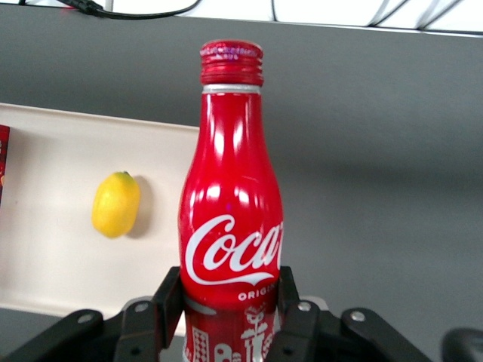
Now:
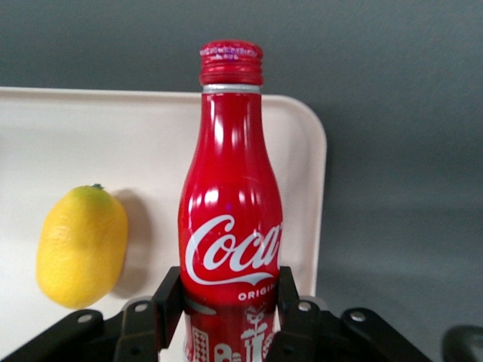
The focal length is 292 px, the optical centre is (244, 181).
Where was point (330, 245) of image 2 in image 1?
hidden
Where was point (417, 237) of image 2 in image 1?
[297, 216]
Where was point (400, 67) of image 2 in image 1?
[294, 124]
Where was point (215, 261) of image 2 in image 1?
moved
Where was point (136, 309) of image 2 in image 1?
on the gripper
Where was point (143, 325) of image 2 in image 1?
on the gripper
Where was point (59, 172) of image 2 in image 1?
[94, 167]
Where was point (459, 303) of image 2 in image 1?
[315, 252]
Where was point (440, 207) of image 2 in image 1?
[309, 201]
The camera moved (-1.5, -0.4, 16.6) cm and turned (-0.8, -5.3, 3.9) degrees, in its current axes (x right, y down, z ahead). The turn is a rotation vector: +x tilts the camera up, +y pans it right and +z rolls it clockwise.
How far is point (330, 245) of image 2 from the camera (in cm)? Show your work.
In image 1: hidden, so can't triangulate
Estimated depth ≈ 20.4 cm
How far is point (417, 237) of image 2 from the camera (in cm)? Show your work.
In image 1: (297, 216)
Lens distortion: small
Without the rotation = (297, 216) rotated by (0.8, 5.3, -3.9) degrees = (328, 208)
Shift in x = 328 - 417 = -89 px
Pixels from centre = 328 - 244 = 84 px
Depth = (focal length * move right - pixels from centre * move ahead) / shift = (292 * (-1.5) - 84 * 16.6) / (-89) = (-438 - 1394.4) / (-89) = -1832.4 / (-89) = 20.6 cm
